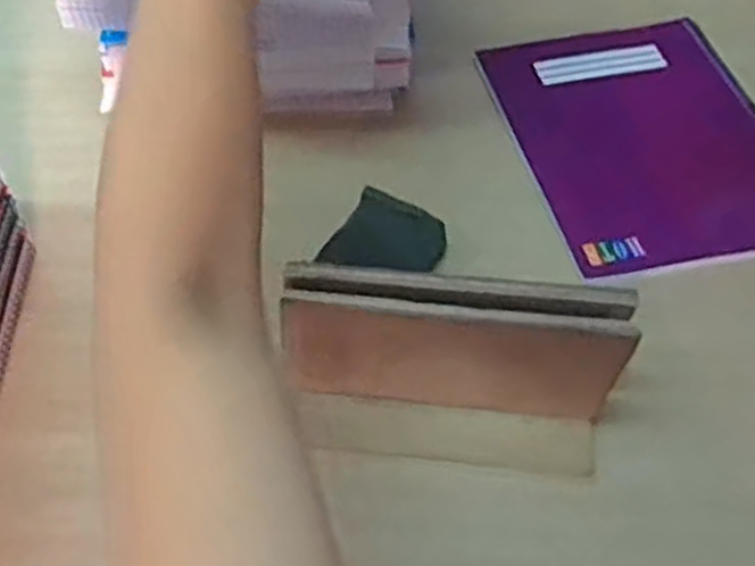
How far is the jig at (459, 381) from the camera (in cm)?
51.6
